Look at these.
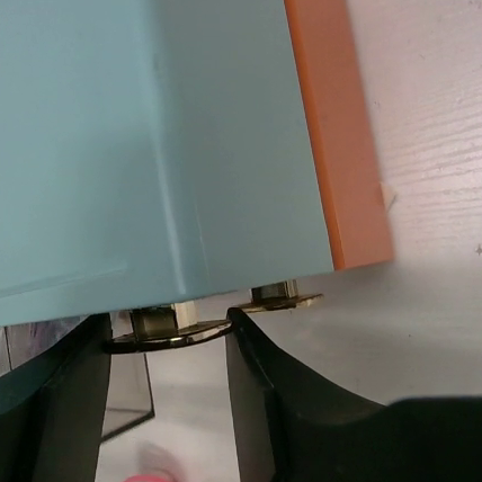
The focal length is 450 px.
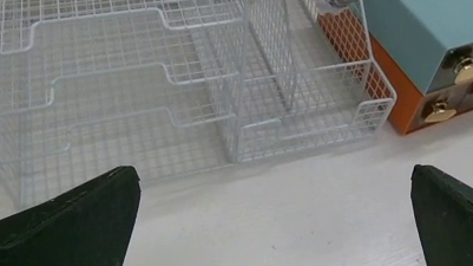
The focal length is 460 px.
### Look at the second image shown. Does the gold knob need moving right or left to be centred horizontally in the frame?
left

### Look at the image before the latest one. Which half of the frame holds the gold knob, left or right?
left

